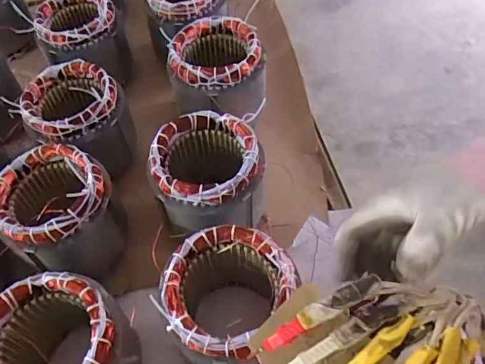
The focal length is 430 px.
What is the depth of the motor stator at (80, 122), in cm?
71.6
